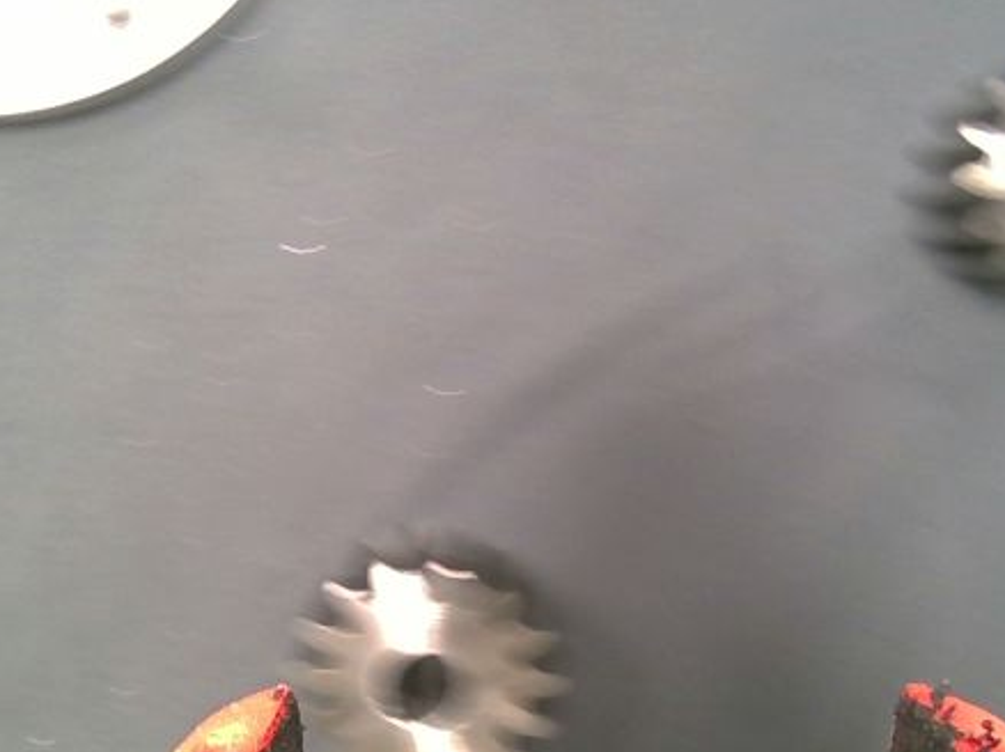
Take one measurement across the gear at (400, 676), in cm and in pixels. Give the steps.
Actual size ≈ 5.3 cm
Opposite edges: (313, 657), (537, 706)
Size in pixels = sqrt((537 - 313)^2 + (706 - 657)^2) = 229 px
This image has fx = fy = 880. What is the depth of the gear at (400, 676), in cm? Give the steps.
Distance = focal length * actual size / size in pixels = 880 * 5.3 / 229 = 20.4 cm
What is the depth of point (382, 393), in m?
0.19
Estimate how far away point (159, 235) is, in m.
0.18
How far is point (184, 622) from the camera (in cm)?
19.9
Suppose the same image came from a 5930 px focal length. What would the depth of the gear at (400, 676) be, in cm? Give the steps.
Distance = focal length * actual size / size in pixels = 5930 * 5.3 / 229 = 137.2 cm
